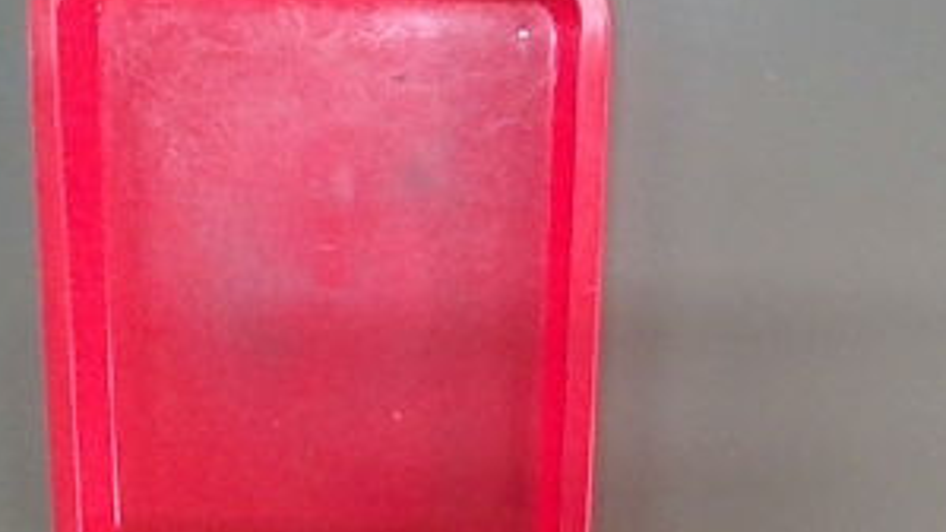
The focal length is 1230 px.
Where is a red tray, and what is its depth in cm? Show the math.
Pixel: (324, 153)
Edges: (42, 276), (598, 290)
Span in pixels = sqrt((598 - 42)**2 + (290 - 276)**2) = 556 px
Actual span ~ 26.4 cm
Depth = focal length * actual span / span in pixels = 1230 * 26.4 / 556 = 58.4 cm
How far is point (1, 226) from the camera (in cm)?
60.3
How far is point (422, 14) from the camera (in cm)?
57.7
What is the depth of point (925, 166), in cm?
59.3
